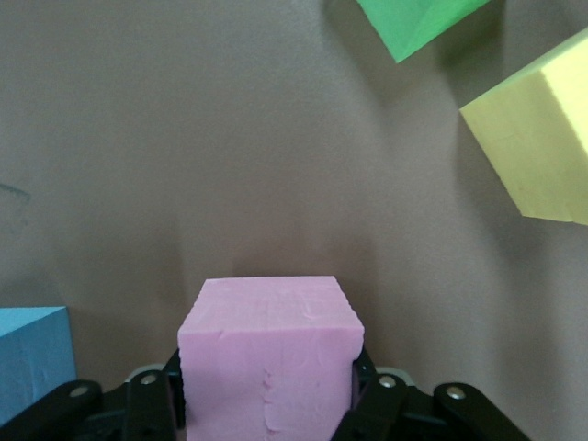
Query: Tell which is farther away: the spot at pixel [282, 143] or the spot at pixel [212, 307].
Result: The spot at pixel [282, 143]
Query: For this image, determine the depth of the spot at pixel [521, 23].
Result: 6.4 inches
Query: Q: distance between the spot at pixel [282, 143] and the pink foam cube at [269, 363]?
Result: 4.0 inches
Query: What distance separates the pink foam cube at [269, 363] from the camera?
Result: 4.6 inches
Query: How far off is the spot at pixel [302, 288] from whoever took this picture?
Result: 6.0 inches
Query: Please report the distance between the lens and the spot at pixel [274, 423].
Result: 4.7 inches
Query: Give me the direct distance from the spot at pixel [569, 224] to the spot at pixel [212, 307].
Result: 6.6 inches
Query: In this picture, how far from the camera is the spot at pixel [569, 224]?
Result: 6.7 inches
